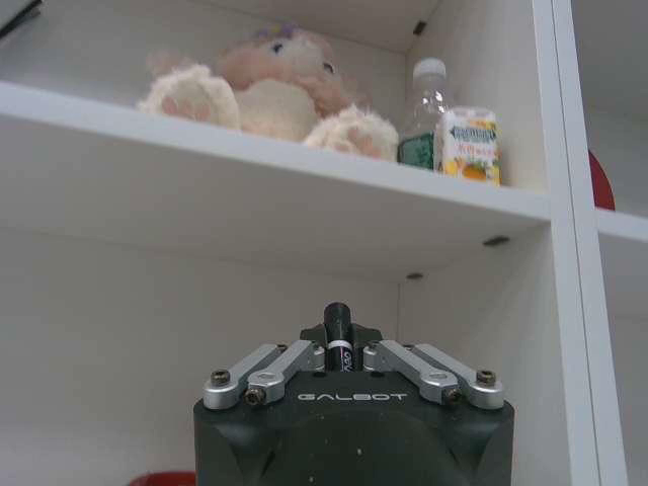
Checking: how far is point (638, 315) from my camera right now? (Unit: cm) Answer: 51.7 centimetres
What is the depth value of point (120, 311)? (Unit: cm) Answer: 39.9 centimetres
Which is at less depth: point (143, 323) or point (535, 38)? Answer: point (535, 38)
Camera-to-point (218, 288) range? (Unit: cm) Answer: 42.9 centimetres
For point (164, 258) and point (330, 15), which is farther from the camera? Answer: point (330, 15)
